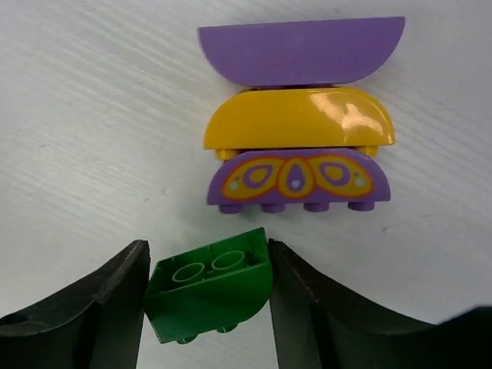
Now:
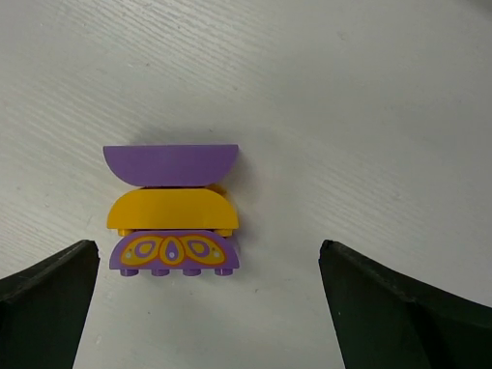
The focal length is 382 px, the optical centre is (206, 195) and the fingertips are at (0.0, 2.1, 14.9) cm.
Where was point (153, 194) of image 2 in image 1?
[271, 98]
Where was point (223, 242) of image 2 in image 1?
[370, 165]
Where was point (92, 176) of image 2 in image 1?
[167, 82]
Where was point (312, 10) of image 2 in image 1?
out of view
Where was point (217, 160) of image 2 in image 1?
[372, 42]
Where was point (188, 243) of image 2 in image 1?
[320, 167]
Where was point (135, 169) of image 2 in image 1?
[247, 60]
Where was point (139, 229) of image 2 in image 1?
[249, 149]
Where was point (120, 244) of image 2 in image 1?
[222, 171]
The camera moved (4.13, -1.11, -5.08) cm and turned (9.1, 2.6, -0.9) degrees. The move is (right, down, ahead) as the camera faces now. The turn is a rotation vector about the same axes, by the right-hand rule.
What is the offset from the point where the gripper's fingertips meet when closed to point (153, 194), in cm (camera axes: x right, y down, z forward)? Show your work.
Match in image 1: (271, 98)
Lens distortion: small
Without the rotation = (271, 98) rotated by (-9.1, -2.6, 0.9) degrees = (253, 162)
Shift in x = 253 − 153 = 100 px
Pixels from centre = 253 − 206 = 47 px
Depth = (focal length × move right − pixels from centre × move ahead) ÷ shift = (382 × 4.13 − 47 × (-5.08)) ÷ 100 = (1577.66 − (-238.76)) ÷ 100 = 1816.42 ÷ 100 = 18.2 cm
Right of the camera = (x − centre x) × depth ÷ focal length = (153 − 206) × 18.2 ÷ 382 = -2.5 cm
Down from the camera = (y − centre y) × depth ÷ focal length = (194 − 195) × 18.2 ÷ 382 = 0.0 cm
From the fingertips = (right, down, depth) − fingertips = (-2.5, 0.0, 18.2) − (0.0, 2.1, 14.9) = (-2.5, -2.1, 3.3) cm
Between the fingers? no
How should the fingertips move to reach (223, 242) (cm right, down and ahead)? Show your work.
Match in image 1: (370, 165)
Lens distortion: small
Without the rotation = (370, 165) rotated by (-9.1, -2.6, 0.9) degrees = (350, 228)
Shift in x = 350 − 223 = 127 px
Pixels from centre = 350 − 206 = 144 px
Depth = (focal length × move right − pixels from centre × move ahead) ÷ shift = (382 × 4.13 − 144 × (-5.08)) ÷ 127 = (1577.66 − (-731.52)) ÷ 127 = 2309.18 ÷ 127 = 18.2 cm
Right of the camera = (x − centre x) × depth ÷ focal length = (223 − 206) × 18.2 ÷ 382 = 0.8 cm
Down from the camera = (y − centre y) × depth ÷ focal length = (242 − 195) × 18.2 ÷ 382 = 2.2 cm
From the fingertips = (right, down, depth) − fingertips = (0.8, 2.2, 18.2) − (0.0, 2.1, 14.9) = (0.8, 0.1, 3.3) cm
Between the fingers? no
